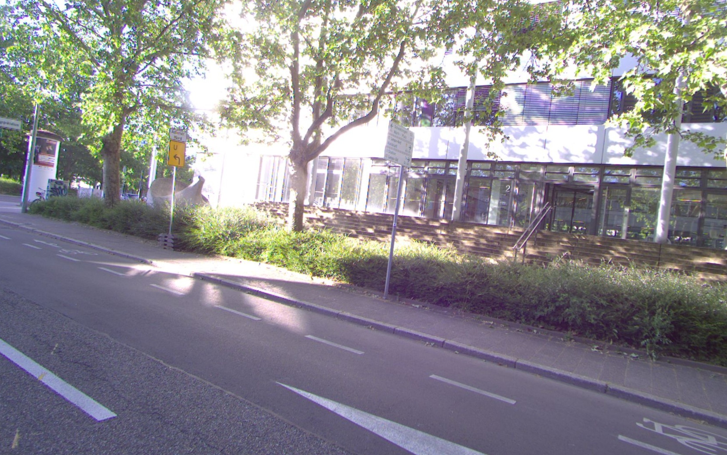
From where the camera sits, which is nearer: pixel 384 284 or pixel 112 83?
pixel 384 284

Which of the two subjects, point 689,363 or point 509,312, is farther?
point 509,312

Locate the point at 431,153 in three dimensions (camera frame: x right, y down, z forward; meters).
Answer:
(3.73, -3.84, 23.33)

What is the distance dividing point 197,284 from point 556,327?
23.4 ft

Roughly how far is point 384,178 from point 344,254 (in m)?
16.6

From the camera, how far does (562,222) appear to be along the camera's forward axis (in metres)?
57.7

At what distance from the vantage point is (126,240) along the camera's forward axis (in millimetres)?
14897

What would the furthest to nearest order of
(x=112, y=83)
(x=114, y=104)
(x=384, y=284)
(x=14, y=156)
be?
(x=14, y=156) → (x=114, y=104) → (x=112, y=83) → (x=384, y=284)

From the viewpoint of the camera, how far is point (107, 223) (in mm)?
16457

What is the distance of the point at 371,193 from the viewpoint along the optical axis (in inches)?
1034

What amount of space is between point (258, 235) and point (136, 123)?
13.1m

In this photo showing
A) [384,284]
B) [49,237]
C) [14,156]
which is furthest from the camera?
[14,156]

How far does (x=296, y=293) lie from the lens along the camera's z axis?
898 cm

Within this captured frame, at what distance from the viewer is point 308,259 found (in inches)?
425

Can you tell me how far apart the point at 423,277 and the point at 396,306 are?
0.94 m

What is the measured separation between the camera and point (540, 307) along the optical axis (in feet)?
25.2

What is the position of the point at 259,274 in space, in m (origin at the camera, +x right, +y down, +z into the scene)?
(-2.47, 1.09, 10.50)

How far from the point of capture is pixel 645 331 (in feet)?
21.8

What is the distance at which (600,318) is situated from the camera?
23.0 feet

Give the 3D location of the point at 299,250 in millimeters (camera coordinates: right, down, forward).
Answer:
(-1626, 573, 11288)

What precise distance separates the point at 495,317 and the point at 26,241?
40.9 feet

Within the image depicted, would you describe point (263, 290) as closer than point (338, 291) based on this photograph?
Yes

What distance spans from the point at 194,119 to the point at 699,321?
777 inches
